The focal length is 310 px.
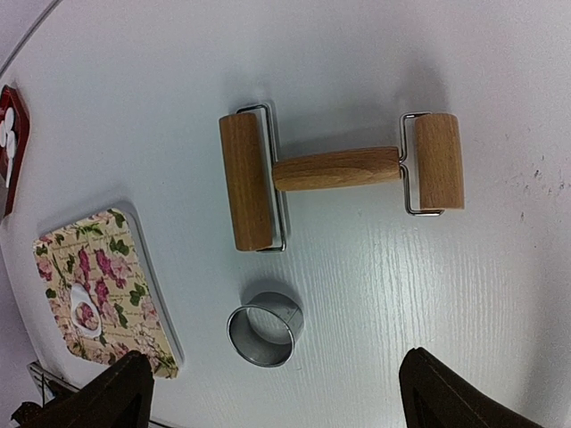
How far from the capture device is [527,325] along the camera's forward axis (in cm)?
18.5

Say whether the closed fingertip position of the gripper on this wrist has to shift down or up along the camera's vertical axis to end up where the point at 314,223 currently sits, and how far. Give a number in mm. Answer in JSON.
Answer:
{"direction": "up", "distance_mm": 44}

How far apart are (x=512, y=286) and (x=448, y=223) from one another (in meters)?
0.078

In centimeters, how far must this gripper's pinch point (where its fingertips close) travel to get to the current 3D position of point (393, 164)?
14.2

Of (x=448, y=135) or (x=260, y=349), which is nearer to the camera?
(x=448, y=135)

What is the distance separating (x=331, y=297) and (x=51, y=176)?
1.404ft

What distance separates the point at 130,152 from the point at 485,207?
335 millimetres

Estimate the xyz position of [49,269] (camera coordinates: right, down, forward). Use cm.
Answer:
(-39.2, 9.4, 41.8)

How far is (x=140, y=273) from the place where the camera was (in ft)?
1.048

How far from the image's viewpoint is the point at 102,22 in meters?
0.294

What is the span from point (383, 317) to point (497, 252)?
0.344 ft

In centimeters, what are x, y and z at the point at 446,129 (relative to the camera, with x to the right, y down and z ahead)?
(10.3, -5.3, 16.6)

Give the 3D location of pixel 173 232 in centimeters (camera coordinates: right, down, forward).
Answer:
(-10.5, 1.7, 29.4)

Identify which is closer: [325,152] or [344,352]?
[325,152]

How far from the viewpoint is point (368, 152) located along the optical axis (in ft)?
0.632

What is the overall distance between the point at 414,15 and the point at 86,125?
0.373 meters

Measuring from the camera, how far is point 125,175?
0.308 metres

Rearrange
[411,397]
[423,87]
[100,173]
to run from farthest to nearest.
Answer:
[100,173] → [423,87] → [411,397]

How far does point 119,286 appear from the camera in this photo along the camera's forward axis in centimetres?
33.8

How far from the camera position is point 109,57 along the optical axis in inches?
11.61

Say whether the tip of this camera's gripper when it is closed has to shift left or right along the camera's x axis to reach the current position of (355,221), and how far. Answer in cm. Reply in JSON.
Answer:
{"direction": "right", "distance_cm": 5.5}

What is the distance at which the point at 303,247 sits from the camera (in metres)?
0.246

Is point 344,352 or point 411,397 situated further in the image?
point 344,352

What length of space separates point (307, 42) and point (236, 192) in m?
0.131

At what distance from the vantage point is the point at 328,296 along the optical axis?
0.245 m

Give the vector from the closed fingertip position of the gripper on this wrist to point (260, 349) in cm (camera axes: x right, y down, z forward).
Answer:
(-1.9, 7.2, 16.9)

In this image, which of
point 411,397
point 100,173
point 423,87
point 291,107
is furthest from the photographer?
point 100,173
